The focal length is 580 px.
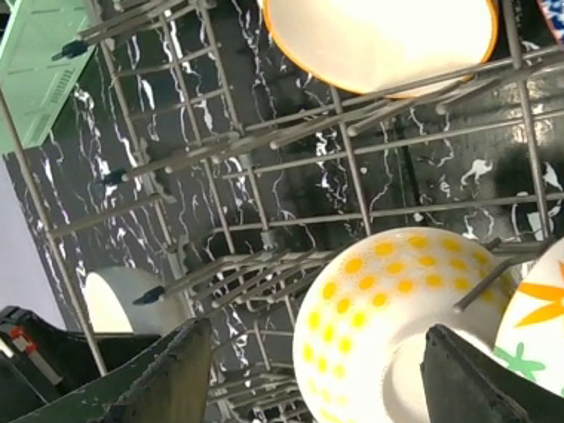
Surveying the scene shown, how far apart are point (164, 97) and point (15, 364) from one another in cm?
24.8

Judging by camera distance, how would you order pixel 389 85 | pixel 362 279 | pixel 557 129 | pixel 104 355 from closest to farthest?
pixel 362 279 → pixel 557 129 → pixel 389 85 → pixel 104 355

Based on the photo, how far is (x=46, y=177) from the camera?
709 millimetres

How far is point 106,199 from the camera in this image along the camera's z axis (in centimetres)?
63.4

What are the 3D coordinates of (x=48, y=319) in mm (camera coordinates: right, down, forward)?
(-325, 152, 820)

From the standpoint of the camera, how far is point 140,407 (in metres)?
0.091

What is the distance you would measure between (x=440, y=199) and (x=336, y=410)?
0.530 ft

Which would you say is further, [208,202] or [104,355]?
[208,202]

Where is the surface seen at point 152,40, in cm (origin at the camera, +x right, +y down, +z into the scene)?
(-10.6, -13.9, 49.7)

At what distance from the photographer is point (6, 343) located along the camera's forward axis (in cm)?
37.9

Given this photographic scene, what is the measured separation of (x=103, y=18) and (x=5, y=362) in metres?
0.237

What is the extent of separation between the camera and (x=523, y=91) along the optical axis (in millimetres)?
271

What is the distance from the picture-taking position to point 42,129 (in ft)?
2.149

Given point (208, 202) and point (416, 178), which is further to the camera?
point (208, 202)

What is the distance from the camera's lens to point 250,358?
1.829 feet

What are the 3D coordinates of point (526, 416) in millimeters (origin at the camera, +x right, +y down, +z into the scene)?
(36, 30, 80)

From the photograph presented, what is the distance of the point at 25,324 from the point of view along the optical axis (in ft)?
1.281

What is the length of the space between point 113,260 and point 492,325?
1.704ft

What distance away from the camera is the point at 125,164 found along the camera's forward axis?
23.11 inches

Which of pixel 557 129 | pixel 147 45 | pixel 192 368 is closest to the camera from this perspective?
pixel 192 368

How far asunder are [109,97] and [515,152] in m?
0.390

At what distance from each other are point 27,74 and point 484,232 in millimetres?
417
